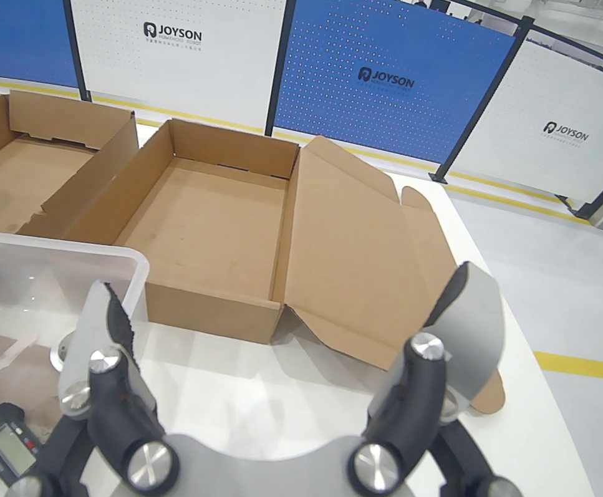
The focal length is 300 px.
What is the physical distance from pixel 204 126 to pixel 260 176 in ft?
0.388

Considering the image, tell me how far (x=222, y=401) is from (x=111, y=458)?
0.703ft

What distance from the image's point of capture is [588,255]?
7.118ft

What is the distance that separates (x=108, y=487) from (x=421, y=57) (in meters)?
2.519

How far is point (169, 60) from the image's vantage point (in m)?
2.065

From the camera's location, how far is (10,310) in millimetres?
247

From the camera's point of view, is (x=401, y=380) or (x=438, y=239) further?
(x=438, y=239)

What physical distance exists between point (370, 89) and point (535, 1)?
1814 millimetres

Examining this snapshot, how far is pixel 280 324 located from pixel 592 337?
1983 millimetres

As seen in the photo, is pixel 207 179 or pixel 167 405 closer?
pixel 167 405

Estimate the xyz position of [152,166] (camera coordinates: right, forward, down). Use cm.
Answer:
(-21.5, 41.8, -12.0)

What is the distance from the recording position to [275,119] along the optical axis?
2347 millimetres

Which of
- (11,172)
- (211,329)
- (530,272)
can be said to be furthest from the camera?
(530,272)

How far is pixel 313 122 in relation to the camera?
236.6 centimetres

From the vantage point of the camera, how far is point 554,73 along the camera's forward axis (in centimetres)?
203.6

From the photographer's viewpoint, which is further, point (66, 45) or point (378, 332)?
point (66, 45)

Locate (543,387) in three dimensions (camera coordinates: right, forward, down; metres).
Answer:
(0.280, 0.348, 0.160)

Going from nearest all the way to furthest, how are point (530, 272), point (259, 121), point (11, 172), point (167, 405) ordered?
1. point (167, 405)
2. point (11, 172)
3. point (530, 272)
4. point (259, 121)

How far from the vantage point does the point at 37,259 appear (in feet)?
0.688

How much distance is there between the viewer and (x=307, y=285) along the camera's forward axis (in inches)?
11.31

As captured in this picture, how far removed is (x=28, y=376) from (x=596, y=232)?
11.265ft

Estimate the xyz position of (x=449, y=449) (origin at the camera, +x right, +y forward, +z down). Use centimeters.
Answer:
(3.9, 7.7, 5.2)

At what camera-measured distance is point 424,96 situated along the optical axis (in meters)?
2.209
